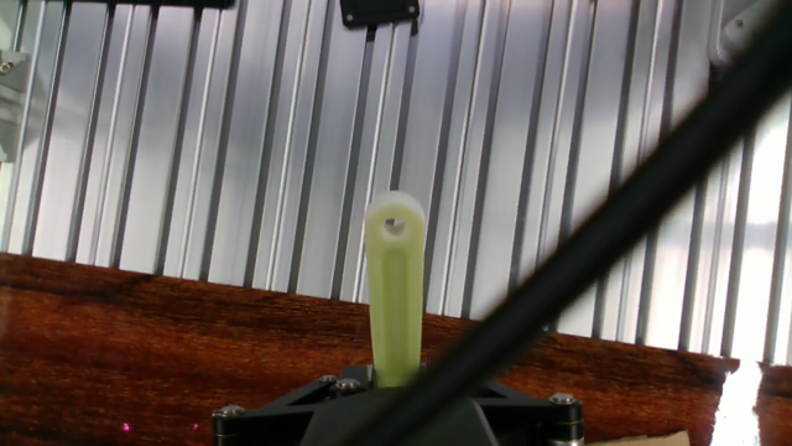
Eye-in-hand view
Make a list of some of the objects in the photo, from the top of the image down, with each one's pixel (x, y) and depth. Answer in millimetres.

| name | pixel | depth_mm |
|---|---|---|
| white metal bracket | [735, 24] | 512 |
| white metal bracket | [14, 66] | 492 |

